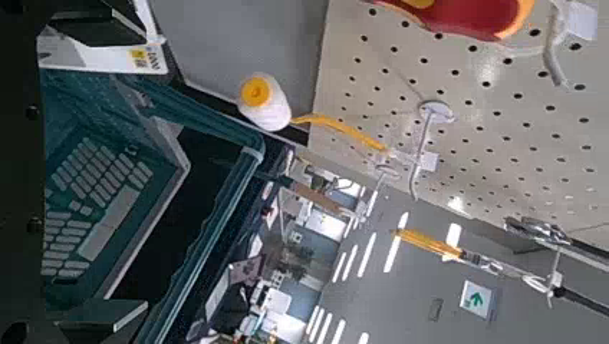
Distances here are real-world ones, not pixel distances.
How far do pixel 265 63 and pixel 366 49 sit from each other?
0.16 metres

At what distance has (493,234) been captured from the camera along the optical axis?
3.14 metres

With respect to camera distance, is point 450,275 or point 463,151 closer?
point 463,151

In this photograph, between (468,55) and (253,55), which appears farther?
(253,55)

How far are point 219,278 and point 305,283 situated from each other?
10.108ft

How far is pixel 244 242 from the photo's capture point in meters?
1.72

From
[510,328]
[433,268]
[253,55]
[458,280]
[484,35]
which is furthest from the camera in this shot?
[433,268]

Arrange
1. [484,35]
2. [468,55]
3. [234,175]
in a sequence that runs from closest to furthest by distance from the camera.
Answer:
1. [484,35]
2. [234,175]
3. [468,55]

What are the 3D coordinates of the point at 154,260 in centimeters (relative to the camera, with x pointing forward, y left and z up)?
(142.0, 69.6, -38.8)

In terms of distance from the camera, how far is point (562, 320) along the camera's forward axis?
1856mm

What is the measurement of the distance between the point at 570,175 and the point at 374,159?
23.4 centimetres

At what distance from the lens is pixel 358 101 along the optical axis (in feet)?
1.21

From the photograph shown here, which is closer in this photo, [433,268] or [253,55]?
[253,55]

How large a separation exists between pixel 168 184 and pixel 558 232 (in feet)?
1.32

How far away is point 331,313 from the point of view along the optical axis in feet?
13.48

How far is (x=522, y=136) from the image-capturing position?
31.3 centimetres

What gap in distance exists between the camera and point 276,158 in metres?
1.69

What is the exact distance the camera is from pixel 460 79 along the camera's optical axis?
28.2 cm

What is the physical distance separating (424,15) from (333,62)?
0.644 feet

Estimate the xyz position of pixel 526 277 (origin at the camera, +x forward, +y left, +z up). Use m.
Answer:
(0.438, -0.312, -0.145)

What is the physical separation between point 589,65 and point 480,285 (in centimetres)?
301.3

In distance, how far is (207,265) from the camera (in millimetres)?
1430

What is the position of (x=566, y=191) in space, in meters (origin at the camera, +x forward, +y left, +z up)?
(0.360, -0.303, -0.018)
